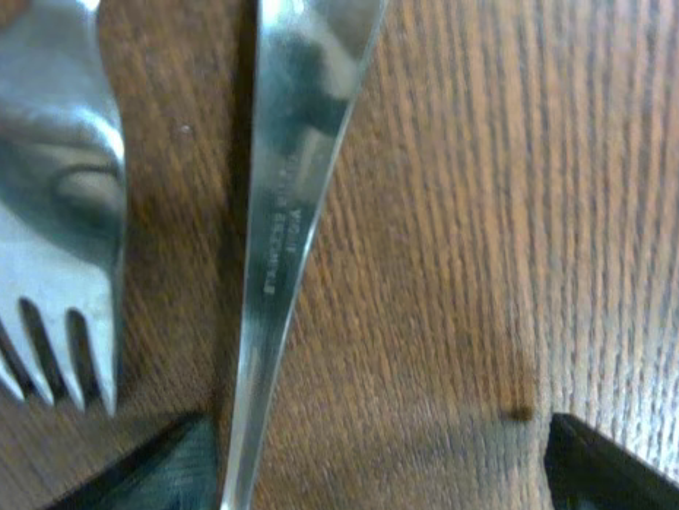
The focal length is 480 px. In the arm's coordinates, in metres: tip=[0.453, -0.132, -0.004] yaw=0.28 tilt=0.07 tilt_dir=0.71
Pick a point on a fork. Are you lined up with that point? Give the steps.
Fork: at (18, 136)
Where the gripper would land: (373, 422)
Offset right in the image ≈ -0.045 m
Offset up in the image ≈ 0.060 m
Image right, in the arm's axes = (cos(yaw), sin(yaw)) = (cos(0.28), sin(0.28)) = (0.961, 0.276)
Image up, in the arm's axes = (-sin(yaw), cos(yaw)) = (-0.276, 0.961)
Move = offset right * image right + offset up * image up = -0.045 * (0.961, 0.276) + 0.060 * (-0.276, 0.961) = (-0.060, 0.045) m
Goal = tip + move = (0.453, -0.132) + (-0.060, 0.045) = (0.393, -0.087) m
Distance to move = sqrt((-0.060)^2 + 0.045^2) = 0.075 m
Lined up (within 0.02 m)? 0.075 >= 0.02, so no
